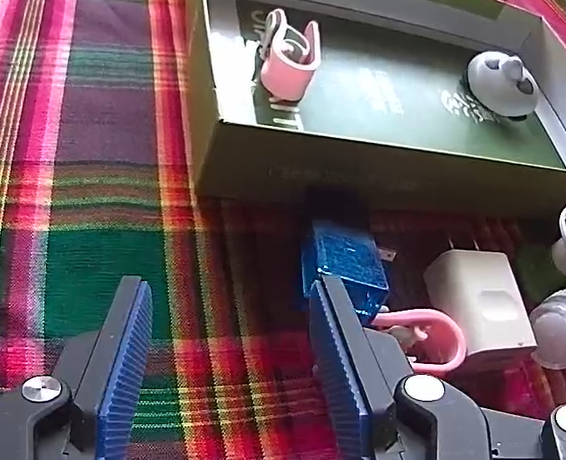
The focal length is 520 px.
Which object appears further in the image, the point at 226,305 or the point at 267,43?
the point at 267,43

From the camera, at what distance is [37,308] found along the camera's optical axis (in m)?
0.135

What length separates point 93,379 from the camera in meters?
0.081

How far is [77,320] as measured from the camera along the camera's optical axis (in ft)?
0.451

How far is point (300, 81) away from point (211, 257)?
88mm

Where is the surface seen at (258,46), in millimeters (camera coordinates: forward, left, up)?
(231, 11, 86)

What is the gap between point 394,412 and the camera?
0.267 ft

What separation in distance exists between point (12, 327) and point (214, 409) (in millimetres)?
61

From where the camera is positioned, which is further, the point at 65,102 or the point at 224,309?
the point at 65,102

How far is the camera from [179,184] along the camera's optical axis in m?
0.175

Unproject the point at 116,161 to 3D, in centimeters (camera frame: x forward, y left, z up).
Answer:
(17.1, 5.8, 2.3)

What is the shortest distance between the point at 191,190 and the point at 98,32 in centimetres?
9.4

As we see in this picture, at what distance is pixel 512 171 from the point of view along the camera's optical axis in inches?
7.47

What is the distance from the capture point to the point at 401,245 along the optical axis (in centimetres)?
19.3

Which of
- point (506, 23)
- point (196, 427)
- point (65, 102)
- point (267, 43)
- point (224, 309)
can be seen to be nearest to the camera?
point (196, 427)

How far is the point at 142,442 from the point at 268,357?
0.045 meters

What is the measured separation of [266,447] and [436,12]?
0.265 metres

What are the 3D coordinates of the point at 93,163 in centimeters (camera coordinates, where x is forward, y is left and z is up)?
(16.8, 6.5, 2.2)

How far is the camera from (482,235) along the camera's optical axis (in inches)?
8.31

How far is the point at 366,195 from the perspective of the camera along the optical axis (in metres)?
0.186

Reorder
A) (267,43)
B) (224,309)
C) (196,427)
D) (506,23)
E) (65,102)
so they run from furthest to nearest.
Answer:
(506,23) → (267,43) → (65,102) → (224,309) → (196,427)

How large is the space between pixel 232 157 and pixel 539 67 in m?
0.259
